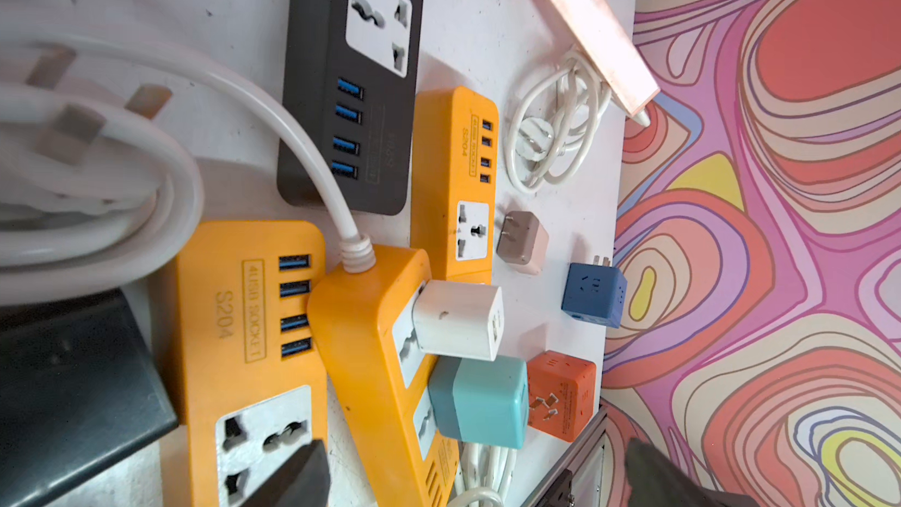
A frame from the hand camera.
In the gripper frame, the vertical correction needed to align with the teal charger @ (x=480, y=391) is 0.048 metres down.
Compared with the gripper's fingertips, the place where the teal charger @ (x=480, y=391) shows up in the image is higher.
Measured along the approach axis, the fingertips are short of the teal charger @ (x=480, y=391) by 0.070 metres.
